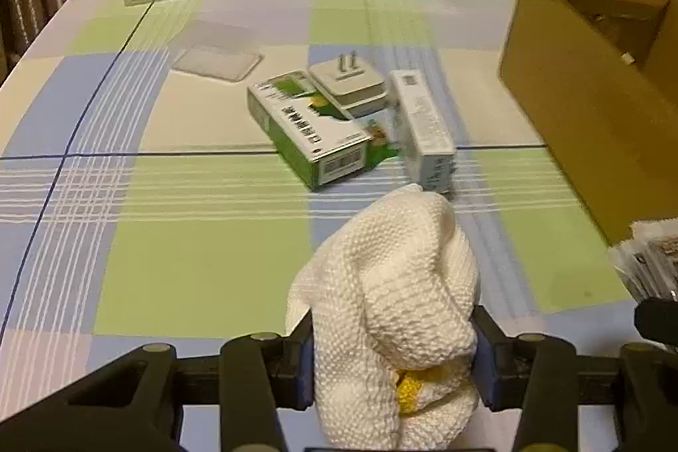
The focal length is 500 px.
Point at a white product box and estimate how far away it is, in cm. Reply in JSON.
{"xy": [426, 143], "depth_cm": 35.0}
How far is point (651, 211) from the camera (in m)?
0.310
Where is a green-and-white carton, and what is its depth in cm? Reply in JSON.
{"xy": [319, 140], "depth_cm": 35.8}
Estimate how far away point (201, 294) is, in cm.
28.8
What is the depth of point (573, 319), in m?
0.311
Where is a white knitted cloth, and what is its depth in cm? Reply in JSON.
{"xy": [389, 287], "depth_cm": 12.1}
